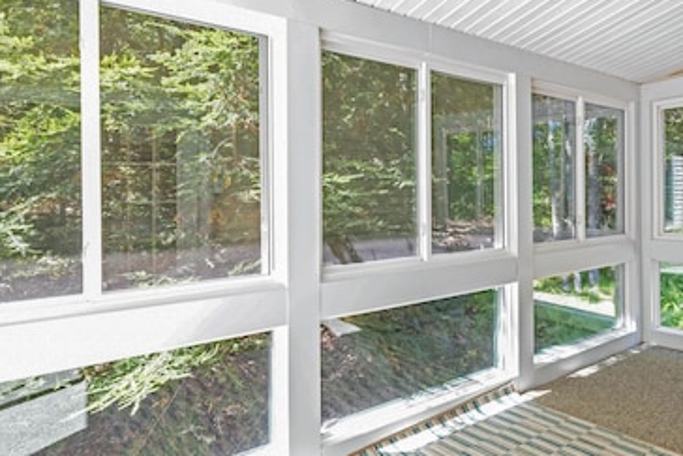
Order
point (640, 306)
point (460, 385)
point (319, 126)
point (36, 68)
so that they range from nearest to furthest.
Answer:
1. point (36, 68)
2. point (319, 126)
3. point (460, 385)
4. point (640, 306)

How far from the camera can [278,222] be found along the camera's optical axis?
2525 mm

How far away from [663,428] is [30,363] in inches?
123

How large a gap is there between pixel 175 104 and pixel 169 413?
1353 millimetres

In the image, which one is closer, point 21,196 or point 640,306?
point 21,196

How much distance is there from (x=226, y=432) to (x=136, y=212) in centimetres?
109

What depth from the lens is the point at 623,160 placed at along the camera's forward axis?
4168 millimetres

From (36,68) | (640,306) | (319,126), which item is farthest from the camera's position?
(640,306)

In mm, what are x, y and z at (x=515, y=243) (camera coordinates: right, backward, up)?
(1245, -3384, -104)

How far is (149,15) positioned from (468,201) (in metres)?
2.08

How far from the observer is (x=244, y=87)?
2467 mm

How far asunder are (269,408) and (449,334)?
124cm

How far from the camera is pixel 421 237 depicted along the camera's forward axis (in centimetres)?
303

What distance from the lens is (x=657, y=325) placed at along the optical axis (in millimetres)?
4190

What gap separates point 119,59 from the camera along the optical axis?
2.19m

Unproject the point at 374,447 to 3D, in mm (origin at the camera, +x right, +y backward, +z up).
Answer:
(206, -2804, -1192)

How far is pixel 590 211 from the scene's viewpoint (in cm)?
393

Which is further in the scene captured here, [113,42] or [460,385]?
[460,385]

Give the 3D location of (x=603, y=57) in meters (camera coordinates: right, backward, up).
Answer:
(2.04, -3.51, 1.32)

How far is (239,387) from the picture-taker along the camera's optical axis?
252 centimetres

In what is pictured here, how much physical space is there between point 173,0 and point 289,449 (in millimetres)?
2126

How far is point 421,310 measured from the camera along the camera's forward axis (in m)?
3.06

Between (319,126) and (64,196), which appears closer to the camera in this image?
(64,196)
